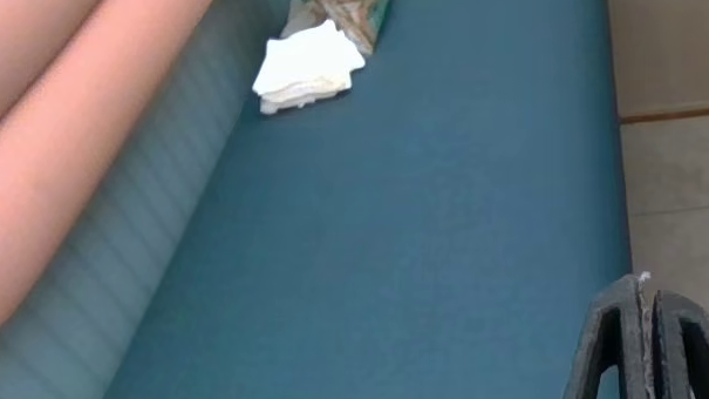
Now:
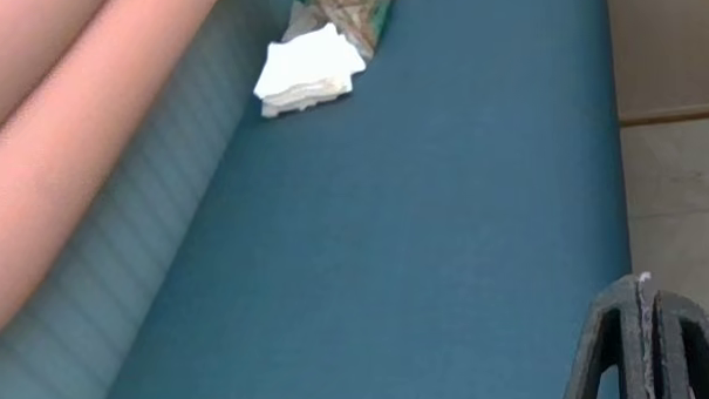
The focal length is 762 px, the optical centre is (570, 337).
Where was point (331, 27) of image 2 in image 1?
[330, 23]
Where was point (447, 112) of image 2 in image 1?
[446, 109]
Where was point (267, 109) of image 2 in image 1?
[266, 106]
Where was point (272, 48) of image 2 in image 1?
[271, 44]
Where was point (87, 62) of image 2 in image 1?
[84, 59]
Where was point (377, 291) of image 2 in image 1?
[376, 289]
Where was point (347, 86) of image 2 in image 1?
[346, 83]
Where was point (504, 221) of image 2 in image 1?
[503, 219]
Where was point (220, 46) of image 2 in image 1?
[219, 42]
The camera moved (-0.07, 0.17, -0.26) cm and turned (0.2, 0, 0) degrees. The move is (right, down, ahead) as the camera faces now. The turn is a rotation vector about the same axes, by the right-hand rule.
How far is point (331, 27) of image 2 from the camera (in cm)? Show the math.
In image 1: (330, 23)
Lens distortion: small
Without the rotation = (330, 23) rotated by (-0.2, 0, 0) degrees = (330, 26)
Disparity in x = 330 - 331 = -1 px, too small to triangulate
Depth by eye ≈ 110.9 cm
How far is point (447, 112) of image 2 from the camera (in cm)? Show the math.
In image 1: (446, 109)
Lens distortion: small
Without the rotation = (446, 109) rotated by (-0.2, 0, 0) degrees = (446, 112)
Disparity in x = 446 - 447 = -1 px, too small to triangulate
Depth by eye ≈ 98.3 cm
